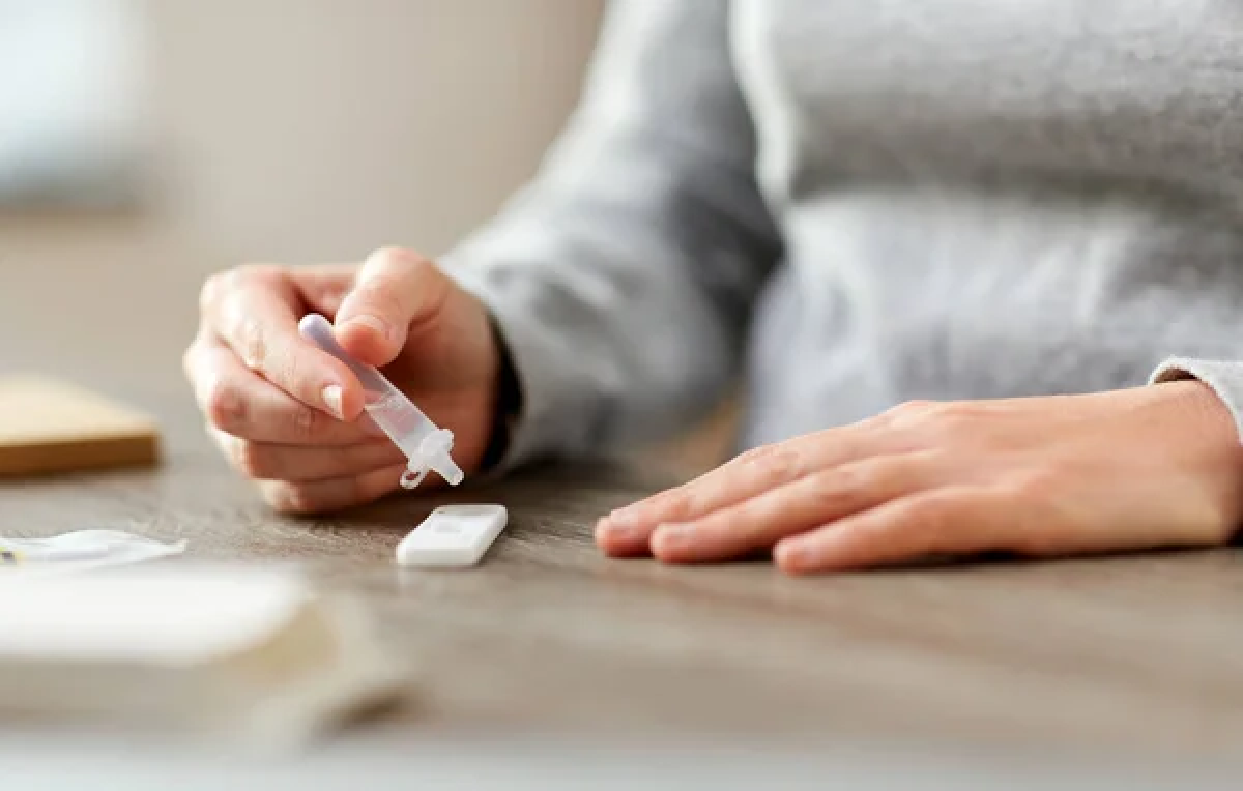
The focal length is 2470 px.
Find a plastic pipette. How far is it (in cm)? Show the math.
Pixel: (392, 413)
Edge pixels: (305, 315), (456, 483)
Apparent size = √((456 - 305)² + (483 - 315)²) = 226 px
Actual size ≈ 5.8 cm
Distance = focal length × actual size / apparent size = 2470 × 5.8 / 226 = 63.4 cm
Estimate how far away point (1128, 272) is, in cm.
69.7
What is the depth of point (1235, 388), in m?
0.578
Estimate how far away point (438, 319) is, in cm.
69.1
